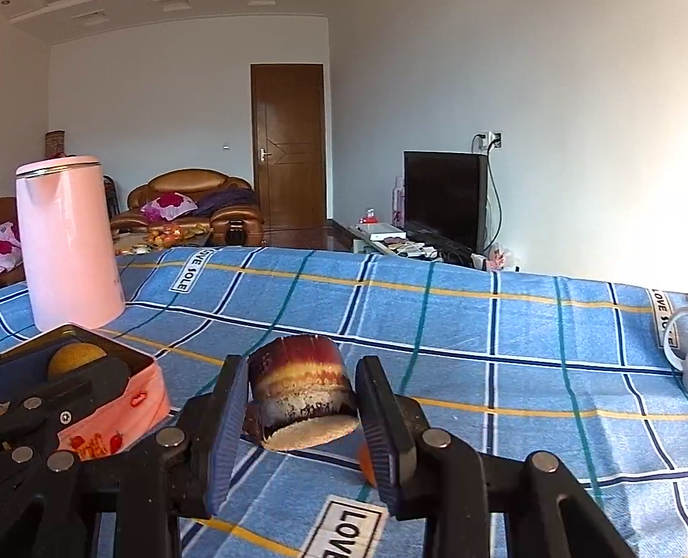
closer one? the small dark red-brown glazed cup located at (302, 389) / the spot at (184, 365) the small dark red-brown glazed cup located at (302, 389)
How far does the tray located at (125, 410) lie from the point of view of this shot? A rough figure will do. 216 millimeters
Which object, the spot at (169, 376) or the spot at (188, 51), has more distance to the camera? the spot at (188, 51)
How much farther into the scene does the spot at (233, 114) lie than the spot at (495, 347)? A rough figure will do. 3546 millimeters
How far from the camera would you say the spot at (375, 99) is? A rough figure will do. 2912 millimeters
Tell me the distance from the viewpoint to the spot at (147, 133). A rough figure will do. 3615 millimeters
